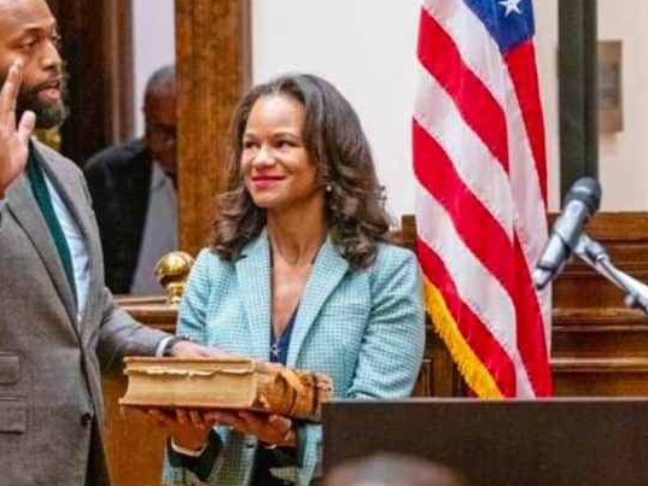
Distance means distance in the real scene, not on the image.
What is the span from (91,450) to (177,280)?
162 cm

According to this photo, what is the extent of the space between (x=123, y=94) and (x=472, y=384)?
6837mm

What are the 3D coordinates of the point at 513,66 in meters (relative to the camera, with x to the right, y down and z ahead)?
(0.43, -0.40, 8.89)

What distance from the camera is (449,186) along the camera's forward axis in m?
8.61

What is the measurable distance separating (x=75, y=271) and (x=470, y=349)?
1.33m

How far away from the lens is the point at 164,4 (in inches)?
610

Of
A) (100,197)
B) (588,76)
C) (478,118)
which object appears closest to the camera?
(478,118)

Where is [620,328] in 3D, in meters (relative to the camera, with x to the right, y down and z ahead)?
(0.69, 0.20, 9.02)

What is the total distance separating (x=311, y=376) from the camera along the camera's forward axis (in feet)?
23.0

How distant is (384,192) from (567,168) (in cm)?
250

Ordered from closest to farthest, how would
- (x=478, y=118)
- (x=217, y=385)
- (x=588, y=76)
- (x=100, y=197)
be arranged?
(x=217, y=385) → (x=478, y=118) → (x=588, y=76) → (x=100, y=197)

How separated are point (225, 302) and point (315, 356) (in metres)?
0.31

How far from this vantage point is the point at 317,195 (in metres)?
7.56

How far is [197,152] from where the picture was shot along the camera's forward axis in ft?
32.3

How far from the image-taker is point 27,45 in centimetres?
720

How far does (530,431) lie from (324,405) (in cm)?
33

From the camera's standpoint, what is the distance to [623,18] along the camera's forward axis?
40.1 ft

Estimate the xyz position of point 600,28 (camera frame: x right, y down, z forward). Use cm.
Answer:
(85, -66, 1200)

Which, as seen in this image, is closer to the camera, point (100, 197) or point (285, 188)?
point (285, 188)

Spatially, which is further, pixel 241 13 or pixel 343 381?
pixel 241 13

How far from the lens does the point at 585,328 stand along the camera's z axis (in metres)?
9.10

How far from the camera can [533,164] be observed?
8.90 m

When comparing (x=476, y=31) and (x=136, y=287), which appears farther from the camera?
(x=136, y=287)
